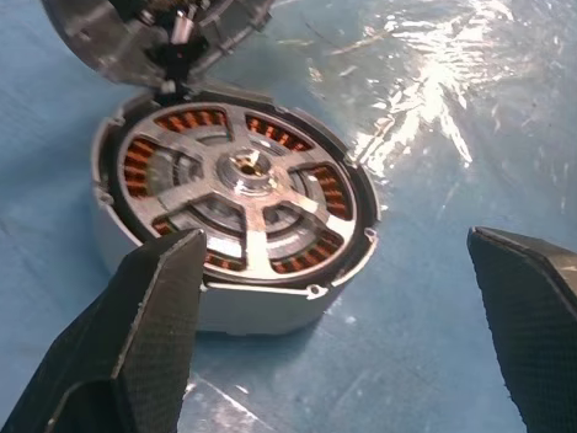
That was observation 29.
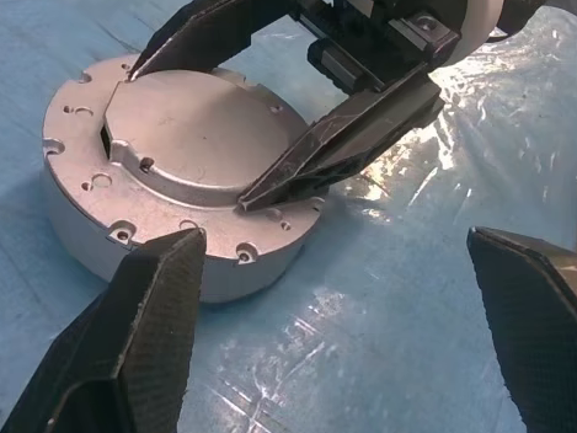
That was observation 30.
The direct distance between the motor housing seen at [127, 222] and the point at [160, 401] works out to 7 cm.
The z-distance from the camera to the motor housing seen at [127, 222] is 13 cm.
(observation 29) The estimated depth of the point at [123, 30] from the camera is 15 cm.
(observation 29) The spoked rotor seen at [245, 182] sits 15 cm from the camera.
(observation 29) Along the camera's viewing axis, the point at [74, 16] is 14 cm out.
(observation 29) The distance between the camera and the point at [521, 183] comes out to 28 cm.
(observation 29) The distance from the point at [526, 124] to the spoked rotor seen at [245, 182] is 25 cm.
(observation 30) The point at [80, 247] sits 14 cm from the camera.
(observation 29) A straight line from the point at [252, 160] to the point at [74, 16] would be 7 cm long.
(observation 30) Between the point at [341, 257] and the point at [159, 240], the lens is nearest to the point at [159, 240].
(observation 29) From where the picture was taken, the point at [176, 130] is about 16 cm away.
